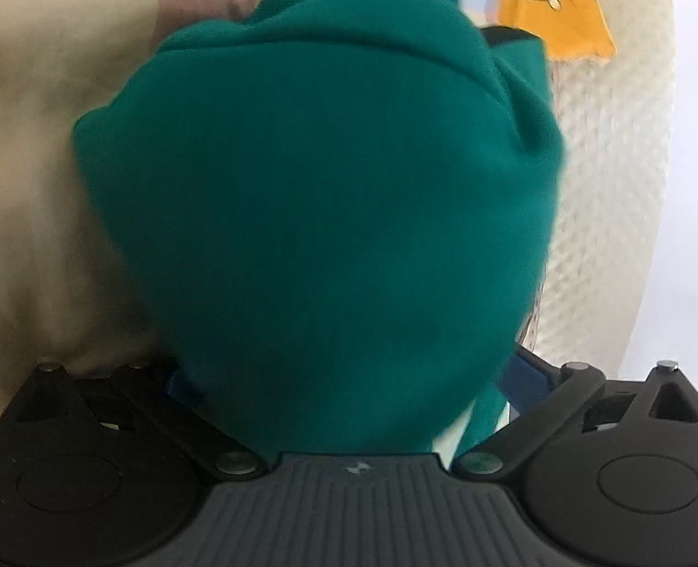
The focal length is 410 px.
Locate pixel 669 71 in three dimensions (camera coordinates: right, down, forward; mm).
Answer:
(859, -544, 744)

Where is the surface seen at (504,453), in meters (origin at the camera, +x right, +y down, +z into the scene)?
(0.027, 0.031, 0.065)

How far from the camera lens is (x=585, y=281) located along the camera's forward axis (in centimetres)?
114.1

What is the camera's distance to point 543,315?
4.089 feet

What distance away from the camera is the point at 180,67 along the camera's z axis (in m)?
0.08

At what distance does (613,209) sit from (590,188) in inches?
3.97

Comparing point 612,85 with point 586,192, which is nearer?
point 612,85

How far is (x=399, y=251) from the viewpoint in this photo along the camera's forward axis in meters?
0.08

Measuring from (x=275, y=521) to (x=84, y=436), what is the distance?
0.134 feet

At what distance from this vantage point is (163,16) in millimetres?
95

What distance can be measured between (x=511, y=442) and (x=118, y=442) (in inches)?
2.82

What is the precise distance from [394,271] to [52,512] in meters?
0.08

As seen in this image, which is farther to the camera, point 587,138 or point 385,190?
point 587,138

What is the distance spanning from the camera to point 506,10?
2.158ft

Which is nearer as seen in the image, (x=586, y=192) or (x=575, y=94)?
(x=575, y=94)

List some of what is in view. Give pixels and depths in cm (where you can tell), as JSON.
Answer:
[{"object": "folded green sweatshirt", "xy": [316, 201]}, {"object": "patchwork bedspread", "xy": [2, 174]}, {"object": "cream quilted headboard", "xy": [614, 174], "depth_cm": 95.2}]

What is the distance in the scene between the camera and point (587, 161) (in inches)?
37.85

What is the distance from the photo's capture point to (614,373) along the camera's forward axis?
127.8 cm
